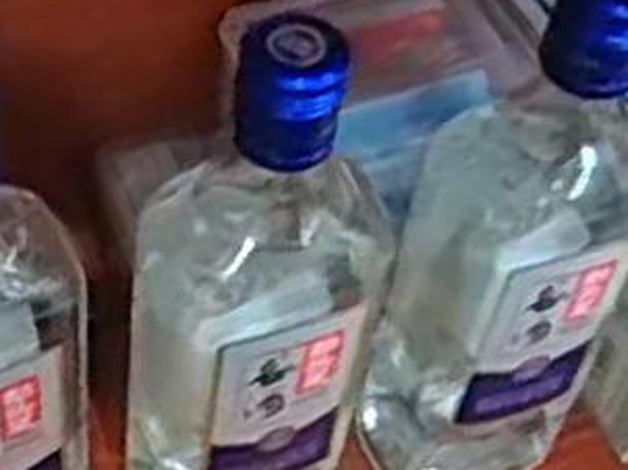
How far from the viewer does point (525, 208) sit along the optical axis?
470 millimetres

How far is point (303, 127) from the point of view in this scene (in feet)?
1.281

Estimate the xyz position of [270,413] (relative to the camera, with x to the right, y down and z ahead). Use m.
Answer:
(-0.014, 0.057, 0.465)

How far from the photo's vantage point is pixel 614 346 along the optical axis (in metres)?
0.584

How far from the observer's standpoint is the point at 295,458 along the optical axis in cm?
49.5

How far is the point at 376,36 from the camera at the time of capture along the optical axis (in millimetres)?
578

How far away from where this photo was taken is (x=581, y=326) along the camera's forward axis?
506 millimetres

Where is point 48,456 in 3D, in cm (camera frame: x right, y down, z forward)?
(-8.5, 7.1, 45.9)

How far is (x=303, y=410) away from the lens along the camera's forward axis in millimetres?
474

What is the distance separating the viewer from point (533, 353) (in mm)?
502

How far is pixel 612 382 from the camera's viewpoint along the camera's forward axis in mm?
585

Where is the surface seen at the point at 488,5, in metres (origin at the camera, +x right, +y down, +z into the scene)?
(0.067, -0.090, 0.590)
